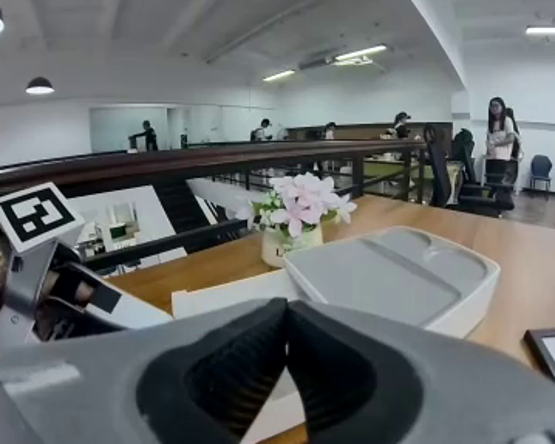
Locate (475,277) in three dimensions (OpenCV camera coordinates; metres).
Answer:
(0.255, 0.081, 0.251)

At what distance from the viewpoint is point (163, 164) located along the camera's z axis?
1.708ft

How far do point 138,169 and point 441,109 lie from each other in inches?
220.27

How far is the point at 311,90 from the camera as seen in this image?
5.305 metres

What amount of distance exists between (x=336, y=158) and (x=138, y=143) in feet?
17.830

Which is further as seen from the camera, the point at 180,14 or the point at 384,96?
the point at 384,96

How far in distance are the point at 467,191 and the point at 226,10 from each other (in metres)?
4.498

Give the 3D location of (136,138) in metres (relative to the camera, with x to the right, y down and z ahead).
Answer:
(-3.332, -1.873, 4.786)

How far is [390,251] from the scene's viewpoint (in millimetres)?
333

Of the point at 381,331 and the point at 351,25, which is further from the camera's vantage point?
the point at 351,25

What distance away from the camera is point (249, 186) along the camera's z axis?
4337 millimetres

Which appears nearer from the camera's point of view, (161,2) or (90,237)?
(161,2)

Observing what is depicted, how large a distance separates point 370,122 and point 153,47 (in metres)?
5.451

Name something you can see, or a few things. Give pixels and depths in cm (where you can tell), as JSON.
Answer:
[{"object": "box", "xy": [396, 276], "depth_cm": 28.0}, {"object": "drawer", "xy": [232, 299]}]

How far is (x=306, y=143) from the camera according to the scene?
0.859 metres

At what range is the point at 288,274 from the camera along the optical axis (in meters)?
0.319

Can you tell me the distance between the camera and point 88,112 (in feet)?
13.426

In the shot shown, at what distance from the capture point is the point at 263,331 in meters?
0.089
